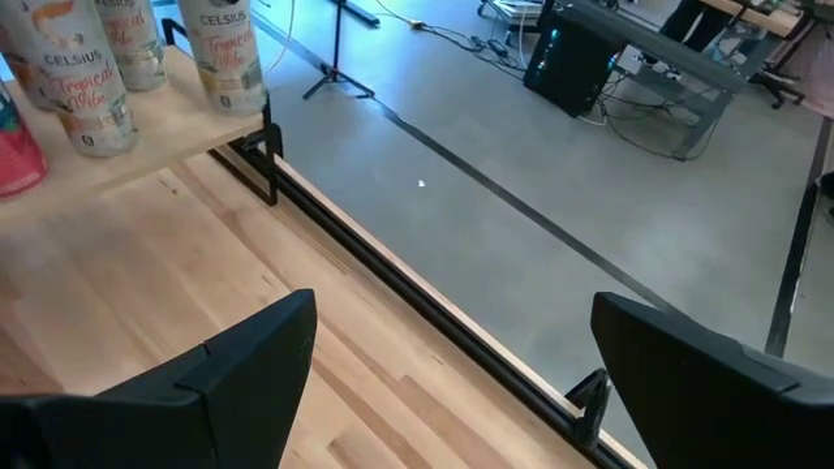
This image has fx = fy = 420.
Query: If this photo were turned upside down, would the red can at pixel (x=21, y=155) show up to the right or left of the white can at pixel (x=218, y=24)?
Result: right
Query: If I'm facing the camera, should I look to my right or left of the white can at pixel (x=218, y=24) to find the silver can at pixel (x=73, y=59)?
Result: right
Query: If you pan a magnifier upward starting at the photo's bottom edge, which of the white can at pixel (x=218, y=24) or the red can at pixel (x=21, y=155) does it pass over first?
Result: the red can
